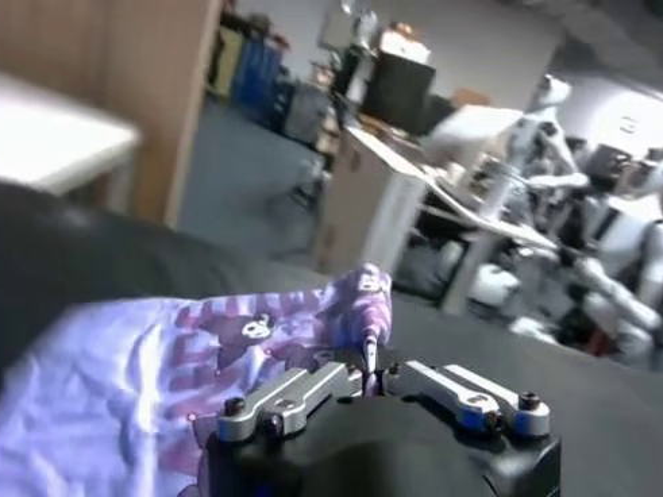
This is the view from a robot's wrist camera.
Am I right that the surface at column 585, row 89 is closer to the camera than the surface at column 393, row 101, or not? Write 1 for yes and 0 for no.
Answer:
0
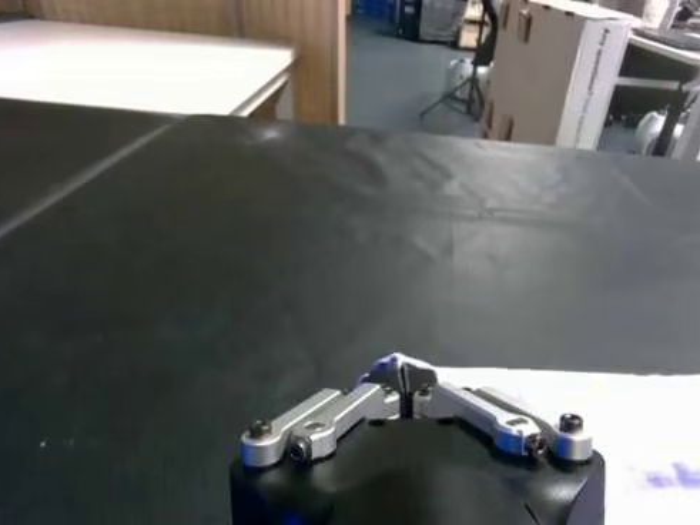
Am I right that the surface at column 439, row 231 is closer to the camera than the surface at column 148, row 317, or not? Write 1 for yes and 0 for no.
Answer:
0
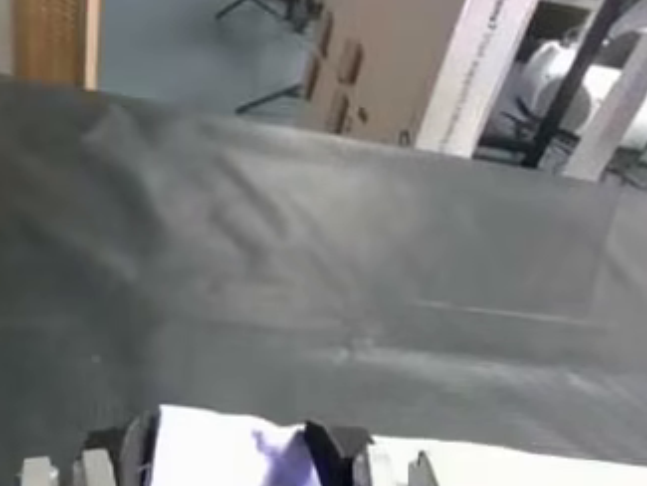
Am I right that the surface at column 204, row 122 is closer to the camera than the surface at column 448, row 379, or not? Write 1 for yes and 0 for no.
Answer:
0
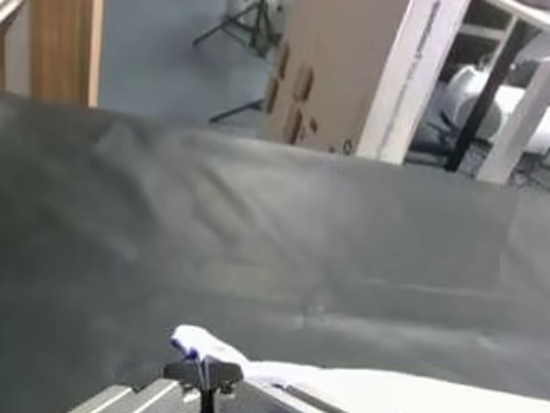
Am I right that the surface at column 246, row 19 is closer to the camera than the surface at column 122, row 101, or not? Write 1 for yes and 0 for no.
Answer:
0
